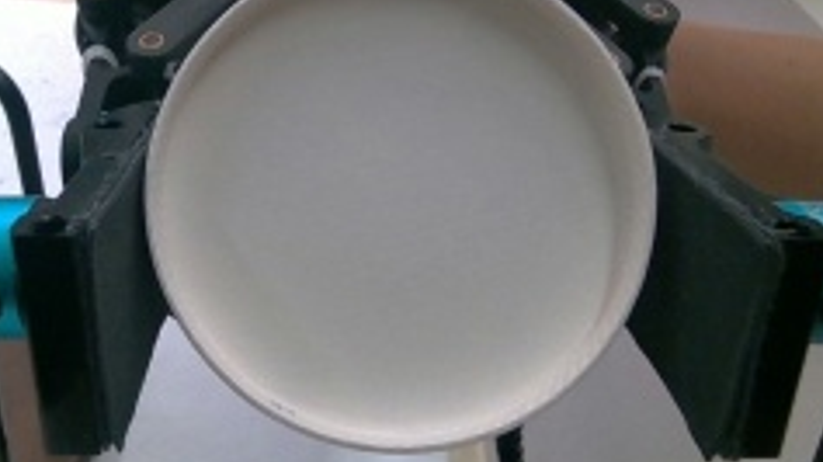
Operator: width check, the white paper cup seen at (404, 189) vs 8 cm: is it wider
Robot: No
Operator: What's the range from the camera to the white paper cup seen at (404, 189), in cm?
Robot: 8.2 cm
